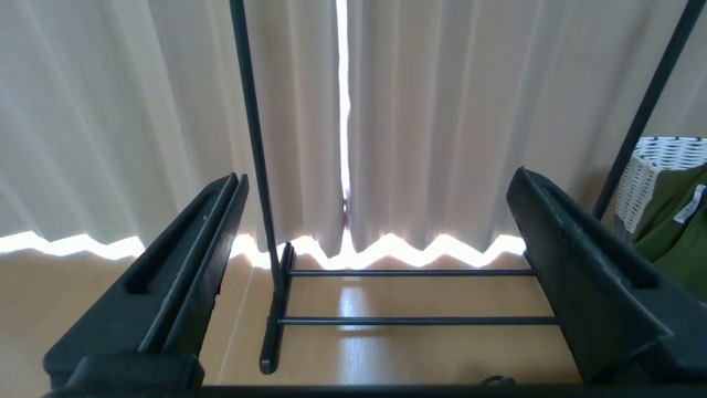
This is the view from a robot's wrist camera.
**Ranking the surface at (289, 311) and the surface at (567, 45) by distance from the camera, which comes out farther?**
The surface at (289, 311).

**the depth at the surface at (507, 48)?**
76.4 cm.

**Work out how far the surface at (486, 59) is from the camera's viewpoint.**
78.6 cm.

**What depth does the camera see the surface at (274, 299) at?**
94.9 cm.

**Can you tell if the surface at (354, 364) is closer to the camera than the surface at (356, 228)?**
Yes.

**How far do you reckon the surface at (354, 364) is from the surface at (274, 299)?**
26.4 cm.

